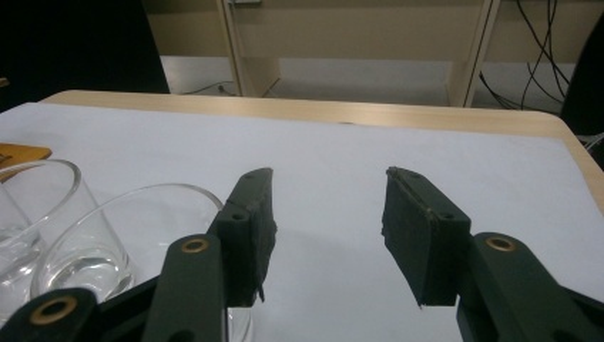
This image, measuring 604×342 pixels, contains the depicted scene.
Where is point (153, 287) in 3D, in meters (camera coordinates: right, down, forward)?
(-0.032, 0.025, 0.066)

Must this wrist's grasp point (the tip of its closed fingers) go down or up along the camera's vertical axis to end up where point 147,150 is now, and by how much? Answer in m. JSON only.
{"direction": "up", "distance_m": 0.030}

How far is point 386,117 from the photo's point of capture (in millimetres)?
397

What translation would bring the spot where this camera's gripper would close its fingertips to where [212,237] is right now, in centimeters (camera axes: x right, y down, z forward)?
(-3.0, 0.9, -3.9)

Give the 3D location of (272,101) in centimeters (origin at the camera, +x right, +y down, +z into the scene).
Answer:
(-4.4, -10.4, 46.4)

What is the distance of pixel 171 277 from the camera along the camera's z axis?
0.060 metres

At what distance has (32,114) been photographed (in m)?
0.449

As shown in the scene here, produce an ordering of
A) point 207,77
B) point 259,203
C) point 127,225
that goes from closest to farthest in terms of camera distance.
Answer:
point 259,203
point 127,225
point 207,77

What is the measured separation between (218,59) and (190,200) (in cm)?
285.2

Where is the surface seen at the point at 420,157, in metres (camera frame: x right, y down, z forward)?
(0.113, -0.013, 0.294)

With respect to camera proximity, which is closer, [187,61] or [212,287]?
[212,287]

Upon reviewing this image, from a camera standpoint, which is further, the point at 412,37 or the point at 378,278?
the point at 412,37

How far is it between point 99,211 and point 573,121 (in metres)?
1.507

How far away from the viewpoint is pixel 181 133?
0.368m

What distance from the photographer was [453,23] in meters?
1.330

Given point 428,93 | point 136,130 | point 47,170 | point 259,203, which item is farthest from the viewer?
point 428,93

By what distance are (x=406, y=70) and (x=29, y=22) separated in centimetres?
208.6

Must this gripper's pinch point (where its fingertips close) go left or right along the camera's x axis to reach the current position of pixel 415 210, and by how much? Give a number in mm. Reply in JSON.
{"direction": "right", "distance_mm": 20}

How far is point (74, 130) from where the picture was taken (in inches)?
15.69

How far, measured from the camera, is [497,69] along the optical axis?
6.507 feet

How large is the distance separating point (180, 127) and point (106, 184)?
11.3 cm

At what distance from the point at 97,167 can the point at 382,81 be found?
6.718 feet

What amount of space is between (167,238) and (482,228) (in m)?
0.208

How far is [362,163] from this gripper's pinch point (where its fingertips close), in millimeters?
188

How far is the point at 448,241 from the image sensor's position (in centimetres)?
7.0

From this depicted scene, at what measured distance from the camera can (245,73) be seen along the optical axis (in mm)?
1816

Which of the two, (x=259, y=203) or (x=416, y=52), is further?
(x=416, y=52)
